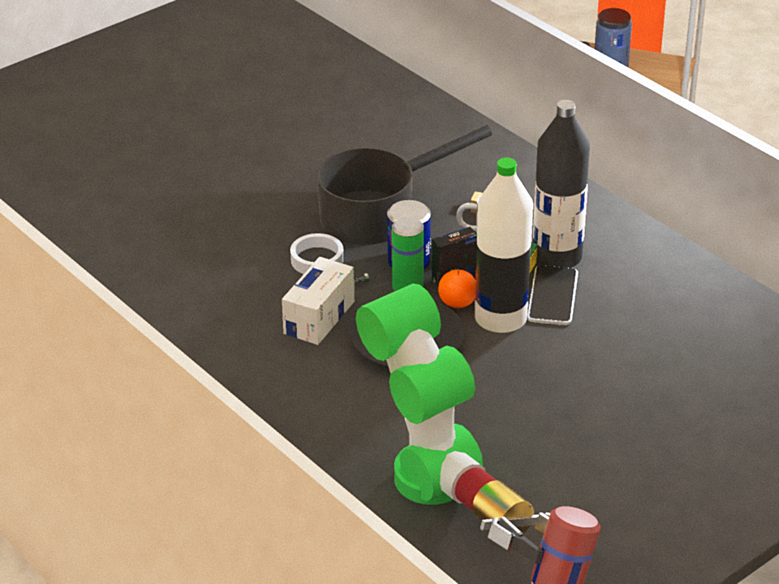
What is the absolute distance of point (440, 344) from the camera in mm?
3106

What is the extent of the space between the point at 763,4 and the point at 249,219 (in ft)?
8.526

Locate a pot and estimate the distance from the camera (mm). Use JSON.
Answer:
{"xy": [372, 187], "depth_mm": 3453}

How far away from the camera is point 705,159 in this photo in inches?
132.97

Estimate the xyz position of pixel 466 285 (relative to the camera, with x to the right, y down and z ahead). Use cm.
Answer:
(13.0, -1.2, 315.4)

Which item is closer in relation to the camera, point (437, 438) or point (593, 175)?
point (437, 438)

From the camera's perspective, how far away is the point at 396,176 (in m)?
3.413

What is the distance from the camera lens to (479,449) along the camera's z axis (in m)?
2.796

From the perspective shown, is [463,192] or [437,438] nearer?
[437,438]

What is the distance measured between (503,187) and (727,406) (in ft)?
1.632

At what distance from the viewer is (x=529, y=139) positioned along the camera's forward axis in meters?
3.759

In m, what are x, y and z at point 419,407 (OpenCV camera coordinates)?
(0.042, 0.166, 2.698)

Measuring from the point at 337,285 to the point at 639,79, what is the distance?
73.3 centimetres

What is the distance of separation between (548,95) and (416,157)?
408mm

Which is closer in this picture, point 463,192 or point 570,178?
point 570,178

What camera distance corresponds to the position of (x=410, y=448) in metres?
2.784

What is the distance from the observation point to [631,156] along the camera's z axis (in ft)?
11.594

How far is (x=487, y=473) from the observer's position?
274.8cm
